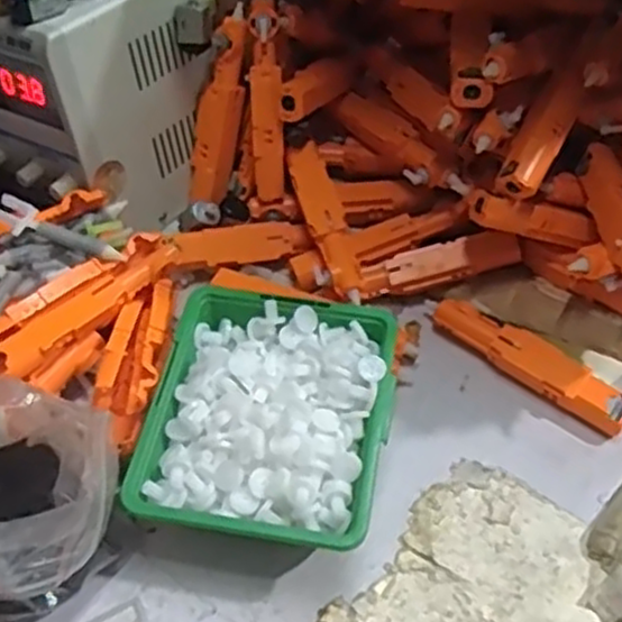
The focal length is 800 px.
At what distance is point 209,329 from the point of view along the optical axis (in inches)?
16.53

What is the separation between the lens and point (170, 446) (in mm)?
383

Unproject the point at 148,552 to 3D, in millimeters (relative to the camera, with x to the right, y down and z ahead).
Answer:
(-77, 116, 391)

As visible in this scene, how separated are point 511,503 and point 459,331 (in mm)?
104

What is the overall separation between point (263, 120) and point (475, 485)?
247 mm

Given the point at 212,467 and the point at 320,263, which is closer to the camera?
the point at 212,467

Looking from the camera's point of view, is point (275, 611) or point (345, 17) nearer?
point (275, 611)

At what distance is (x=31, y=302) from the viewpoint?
1.353 ft

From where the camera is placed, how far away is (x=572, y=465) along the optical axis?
42.1 cm

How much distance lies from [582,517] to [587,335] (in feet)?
0.334

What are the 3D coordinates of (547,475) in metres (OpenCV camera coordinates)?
(0.123, 0.085, 0.416)

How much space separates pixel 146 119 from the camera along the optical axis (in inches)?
18.51

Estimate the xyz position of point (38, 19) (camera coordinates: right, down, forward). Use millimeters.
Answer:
(-137, -147, 405)

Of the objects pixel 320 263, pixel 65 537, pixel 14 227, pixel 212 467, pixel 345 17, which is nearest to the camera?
pixel 65 537

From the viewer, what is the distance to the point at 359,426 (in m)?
0.378

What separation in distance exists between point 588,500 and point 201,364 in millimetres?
207

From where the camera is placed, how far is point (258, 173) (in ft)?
1.642

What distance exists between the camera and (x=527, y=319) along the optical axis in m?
0.464

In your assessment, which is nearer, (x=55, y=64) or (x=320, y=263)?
(x=55, y=64)

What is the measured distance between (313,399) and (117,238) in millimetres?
150

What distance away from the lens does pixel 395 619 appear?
0.368 meters

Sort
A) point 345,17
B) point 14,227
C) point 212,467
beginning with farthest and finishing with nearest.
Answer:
point 345,17
point 14,227
point 212,467

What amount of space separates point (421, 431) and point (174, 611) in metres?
0.153
